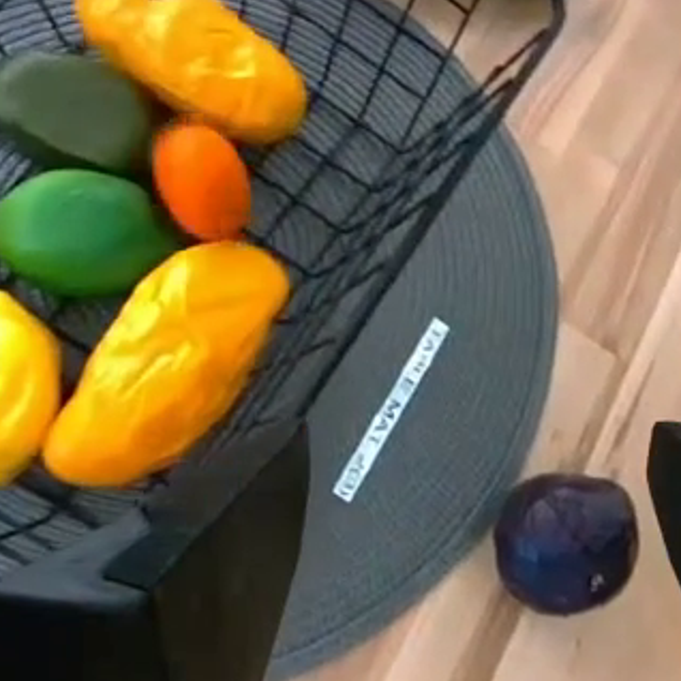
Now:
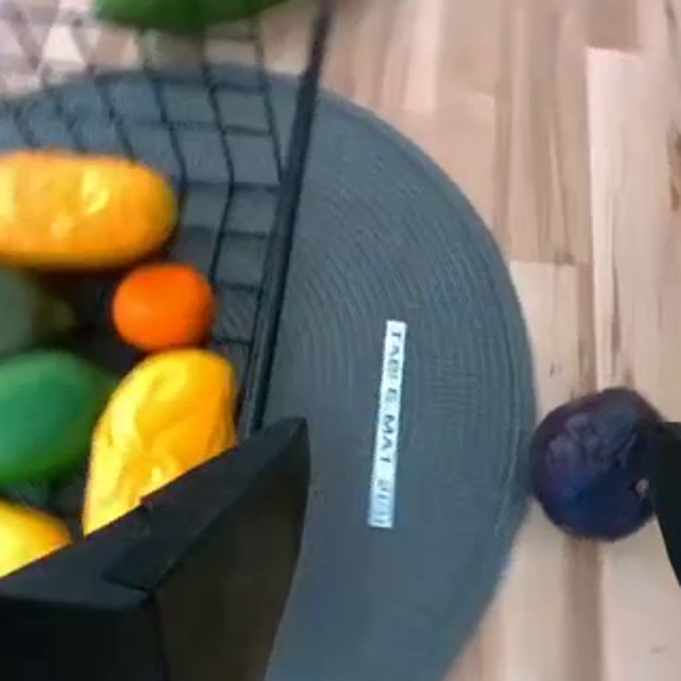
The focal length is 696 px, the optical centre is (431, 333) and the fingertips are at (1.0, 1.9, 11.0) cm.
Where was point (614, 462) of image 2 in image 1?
[586, 546]
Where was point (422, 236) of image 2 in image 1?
[500, 257]
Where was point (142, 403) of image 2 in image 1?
[199, 275]
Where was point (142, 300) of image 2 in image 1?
[226, 181]
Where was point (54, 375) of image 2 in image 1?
[127, 204]
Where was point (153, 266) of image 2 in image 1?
[251, 155]
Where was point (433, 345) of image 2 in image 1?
[464, 359]
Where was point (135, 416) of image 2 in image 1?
[189, 284]
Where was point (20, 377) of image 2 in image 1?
[97, 189]
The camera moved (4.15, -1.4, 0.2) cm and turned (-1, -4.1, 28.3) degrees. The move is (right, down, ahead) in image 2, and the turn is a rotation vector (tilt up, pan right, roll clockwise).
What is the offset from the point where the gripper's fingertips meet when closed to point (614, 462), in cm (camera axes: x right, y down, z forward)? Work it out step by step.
Same point in image 1: (586, 546)
Lens distortion: small
Corrected for the turn = (586, 546) rotated by (1, 4.1, -28.3) degrees = (718, 425)
Parallax in x = 718 - 614 = 104 px
Pixels from centre = 718 - 431 = 287 px
Depth = (focal length × move right - pixels from centre × move ahead) / parallax = (696 × 4.15 - 287 × 0.2) / 104 = (2888.4 - 57.4) / 104 = 2831 / 104 = 27.2 cm
Right of the camera = (x - centre x) × depth / focal length = (614 - 431) × 27.2 / 696 = 7.2 cm
Down from the camera = (y - centre y) × depth / focal length = (462 - 333) × 27.2 / 696 = 5.0 cm
From the fingertips = (right, down, depth) - fingertips = (7.2, 5.0, 27.2) - (1.0, 1.9, 11.0) = (6.2, 3.1, 16.2) cm
Between the fingers? no
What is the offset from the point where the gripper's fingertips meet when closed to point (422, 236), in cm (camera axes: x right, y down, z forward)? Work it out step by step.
Same point in image 1: (500, 257)
Lens distortion: small
Corrected for the turn = (500, 257) rotated by (1, 4.1, -28.3) degrees = (501, 209)
Parallax in x = 501 - 422 = 79 px
Pixels from centre = 501 - 431 = 70 px
Depth = (focal length × move right - pixels from centre × move ahead) / parallax = (696 × 4.15 - 70 × 0.2) / 79 = (2888.4 - 14) / 79 = 2874.4 / 79 = 36.4 cm
Right of the camera = (x - centre x) × depth / focal length = (422 - 431) × 36.4 / 696 = -0.5 cm
Down from the camera = (y - centre y) × depth / focal length = (236 - 333) × 36.4 / 696 = -5.1 cm
From the fingertips = (right, down, depth) - fingertips = (-0.5, -5.1, 36.4) - (1.0, 1.9, 11.0) = (-1.5, -7.0, 25.4) cm
Between the fingers? no
